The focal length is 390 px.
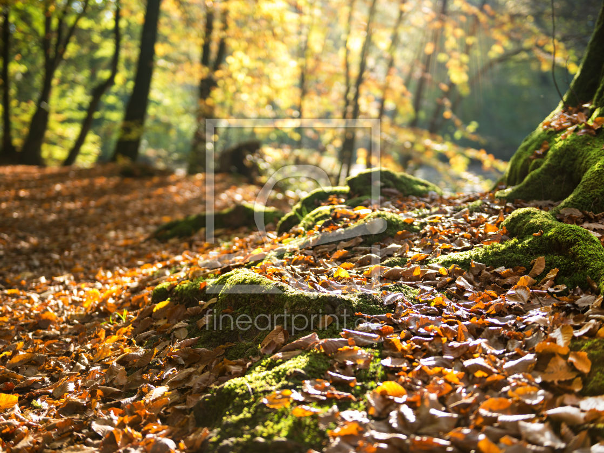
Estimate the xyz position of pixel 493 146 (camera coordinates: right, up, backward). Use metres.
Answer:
(11.68, 4.91, -24.34)

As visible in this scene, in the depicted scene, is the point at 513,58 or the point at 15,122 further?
the point at 15,122

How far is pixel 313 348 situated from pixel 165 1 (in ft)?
52.5

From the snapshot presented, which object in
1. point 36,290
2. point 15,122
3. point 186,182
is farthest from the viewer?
point 15,122

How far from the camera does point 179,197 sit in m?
9.49

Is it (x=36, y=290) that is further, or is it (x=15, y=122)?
(x=15, y=122)

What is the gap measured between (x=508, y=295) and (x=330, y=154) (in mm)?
13257

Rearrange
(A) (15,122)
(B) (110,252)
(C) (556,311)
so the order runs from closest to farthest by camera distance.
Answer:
(C) (556,311) < (B) (110,252) < (A) (15,122)

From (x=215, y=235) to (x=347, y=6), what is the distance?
32.9ft

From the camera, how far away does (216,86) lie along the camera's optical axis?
42.0 feet

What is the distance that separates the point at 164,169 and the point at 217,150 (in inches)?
99.6

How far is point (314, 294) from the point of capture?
2620 mm

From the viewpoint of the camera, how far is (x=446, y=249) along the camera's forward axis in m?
3.19

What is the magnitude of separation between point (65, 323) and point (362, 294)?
3.00 metres

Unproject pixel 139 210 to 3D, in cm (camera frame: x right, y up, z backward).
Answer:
(-356, 35, -852)

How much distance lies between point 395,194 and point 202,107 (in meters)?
8.85

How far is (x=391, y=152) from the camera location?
1587cm

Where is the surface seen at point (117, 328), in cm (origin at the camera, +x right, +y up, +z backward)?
(-163, -90, -343)

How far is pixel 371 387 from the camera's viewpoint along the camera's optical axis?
196 centimetres

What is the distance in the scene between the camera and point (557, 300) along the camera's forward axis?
7.59 ft

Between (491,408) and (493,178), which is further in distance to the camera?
(493,178)

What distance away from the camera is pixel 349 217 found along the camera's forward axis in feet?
13.0

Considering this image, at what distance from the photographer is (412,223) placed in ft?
12.3
